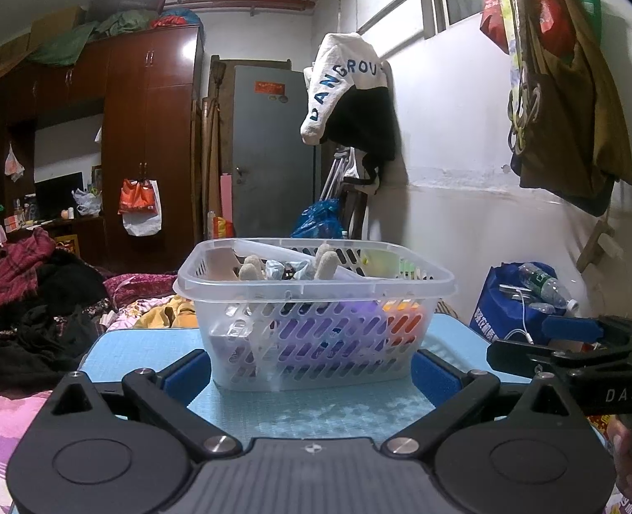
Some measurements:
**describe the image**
A black gripper with blue pads faces a translucent plastic basket of assorted items on a light blue surface in a cluttered room with a wooden wardrobe, piles of clothes and a grey door.

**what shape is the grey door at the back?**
a tall rectangle

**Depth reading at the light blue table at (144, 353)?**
Around 33.9 centimeters.

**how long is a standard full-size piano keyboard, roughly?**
about 1.2 m

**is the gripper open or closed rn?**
It's open.

